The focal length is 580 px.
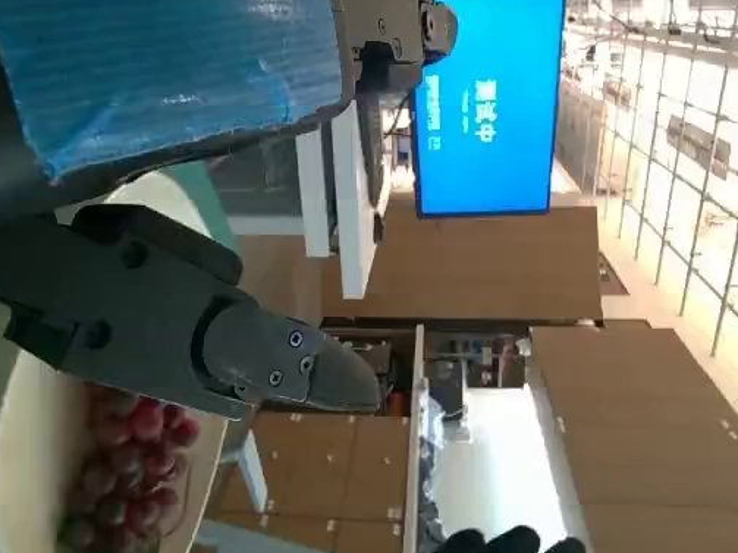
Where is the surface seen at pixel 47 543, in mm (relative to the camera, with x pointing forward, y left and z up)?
(303, 169, -140)

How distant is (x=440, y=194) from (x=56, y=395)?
1.280 meters

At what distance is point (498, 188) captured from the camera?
1.484 m

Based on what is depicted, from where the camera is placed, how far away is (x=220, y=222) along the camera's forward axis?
569 millimetres

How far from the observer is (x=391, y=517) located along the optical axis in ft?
6.838

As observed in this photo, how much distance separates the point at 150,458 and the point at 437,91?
1.192m

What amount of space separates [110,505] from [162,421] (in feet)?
0.169

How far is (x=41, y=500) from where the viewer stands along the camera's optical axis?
11.89 inches

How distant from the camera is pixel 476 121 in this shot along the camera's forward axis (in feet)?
4.560

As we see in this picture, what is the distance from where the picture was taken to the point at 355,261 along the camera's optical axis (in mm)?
1408

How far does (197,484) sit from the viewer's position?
1.327ft

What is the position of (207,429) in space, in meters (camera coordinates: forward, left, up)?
(0.423, 0.118, -0.111)

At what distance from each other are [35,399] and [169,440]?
83mm

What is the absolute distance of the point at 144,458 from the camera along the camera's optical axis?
0.340 meters

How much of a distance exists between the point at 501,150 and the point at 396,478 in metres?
1.369

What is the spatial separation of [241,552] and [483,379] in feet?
8.740

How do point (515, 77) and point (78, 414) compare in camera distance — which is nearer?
point (78, 414)

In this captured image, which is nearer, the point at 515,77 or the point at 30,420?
the point at 30,420

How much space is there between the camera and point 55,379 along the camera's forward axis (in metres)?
0.314

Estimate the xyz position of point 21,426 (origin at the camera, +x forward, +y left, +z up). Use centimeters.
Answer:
(28.8, 17.5, -7.5)
